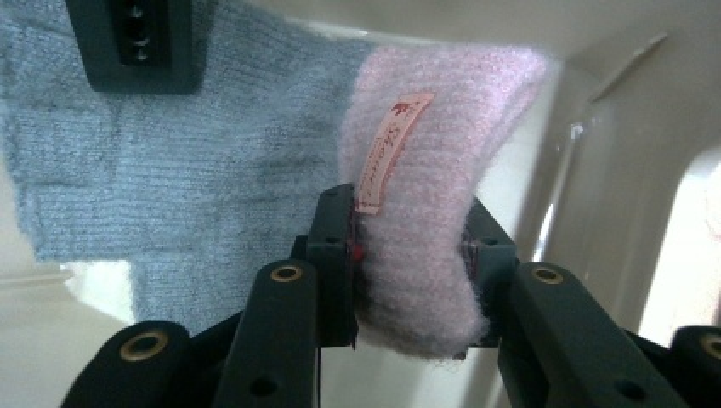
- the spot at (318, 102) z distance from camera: 4.7 in
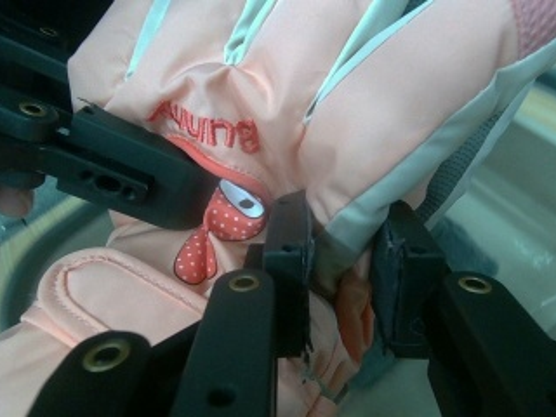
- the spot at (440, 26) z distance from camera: 2.7 in
